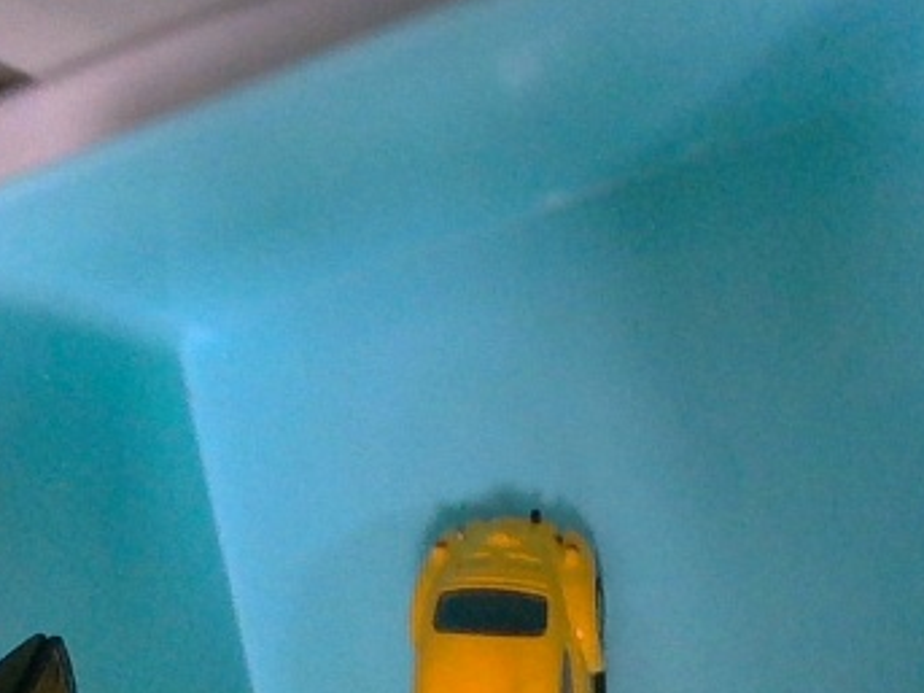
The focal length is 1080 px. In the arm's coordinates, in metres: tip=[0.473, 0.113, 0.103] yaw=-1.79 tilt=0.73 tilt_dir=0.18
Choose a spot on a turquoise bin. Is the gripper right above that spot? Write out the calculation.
Turquoise bin: pixel (790, 241)
Spot straight below the gripper: (650, 603)
Offset right in the image ≈ 0.035 m
Offset up in the image ≈ 0.090 m
Image right, in the arm's axes = (cos(yaw), sin(yaw)) = (cos(-1.79), sin(-1.79)) = (-0.217, -0.976)
Image up, in the arm's axes = (-sin(yaw), cos(yaw)) = (0.976, -0.217)
Move = offset right × image right + offset up × image up = 0.035 × (-0.217, -0.976) + 0.090 × (0.976, -0.217) = (0.080, -0.054) m
Target = tip + move = (0.473, 0.113) + (0.080, -0.054) = (0.553, 0.059) m
Distance to move = √(0.080² + (-0.054)²) = 0.097 m
Lined up (within 0.02 m)? 0.097 ≥ 0.02, so no
